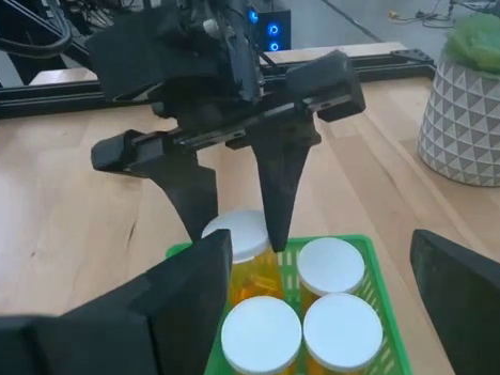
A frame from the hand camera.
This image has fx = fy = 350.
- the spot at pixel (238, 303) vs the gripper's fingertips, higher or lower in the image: Lower
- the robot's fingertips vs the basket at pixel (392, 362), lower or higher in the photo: Higher
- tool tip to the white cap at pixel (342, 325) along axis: 0.061 meters
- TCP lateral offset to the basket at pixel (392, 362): Right: 0.046 meters
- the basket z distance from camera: 0.195 meters
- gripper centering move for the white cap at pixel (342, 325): Right: 0.018 meters, then down: 0.083 meters
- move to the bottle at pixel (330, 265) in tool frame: Right: 0.015 meters, then down: 0.071 meters, then forward: 0.102 meters
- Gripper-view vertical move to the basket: Down
